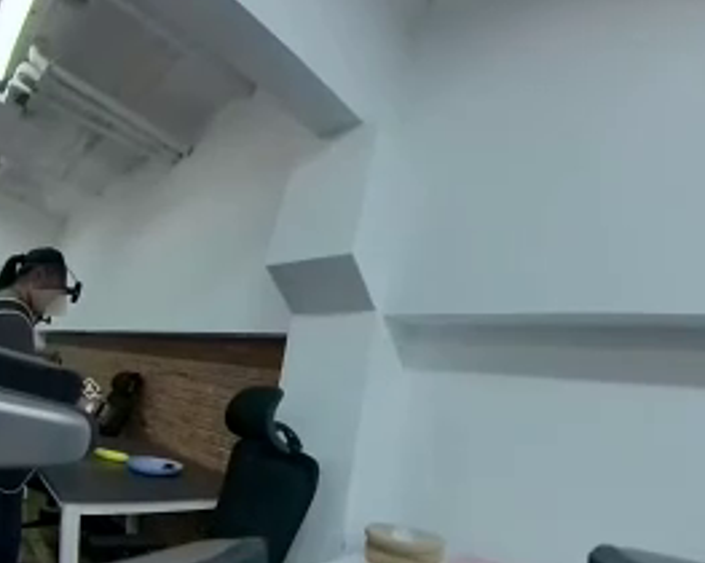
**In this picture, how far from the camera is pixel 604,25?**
roughly 3.8 feet

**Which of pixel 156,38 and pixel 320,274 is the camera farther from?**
pixel 156,38

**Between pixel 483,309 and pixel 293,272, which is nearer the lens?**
pixel 483,309

